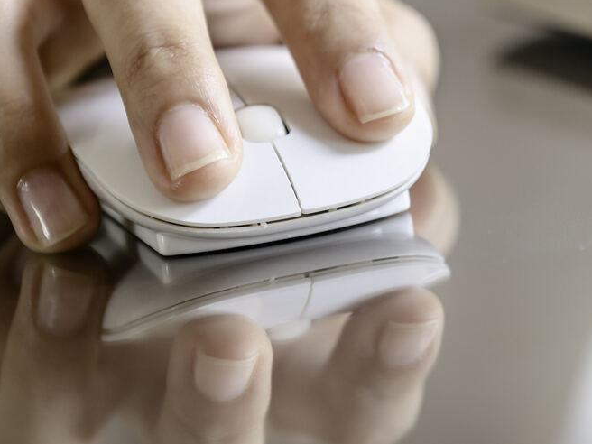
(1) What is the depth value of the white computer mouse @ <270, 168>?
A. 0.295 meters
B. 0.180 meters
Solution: A
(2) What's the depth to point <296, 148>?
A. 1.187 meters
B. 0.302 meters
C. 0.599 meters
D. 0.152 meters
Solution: B
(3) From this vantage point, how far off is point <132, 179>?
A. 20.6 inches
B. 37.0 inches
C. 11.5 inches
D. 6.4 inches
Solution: C
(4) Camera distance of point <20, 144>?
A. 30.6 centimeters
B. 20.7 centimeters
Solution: A
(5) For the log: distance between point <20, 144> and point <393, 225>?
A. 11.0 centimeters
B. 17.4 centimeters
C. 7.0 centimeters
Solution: C
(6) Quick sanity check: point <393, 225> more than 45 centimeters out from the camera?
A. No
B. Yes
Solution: A
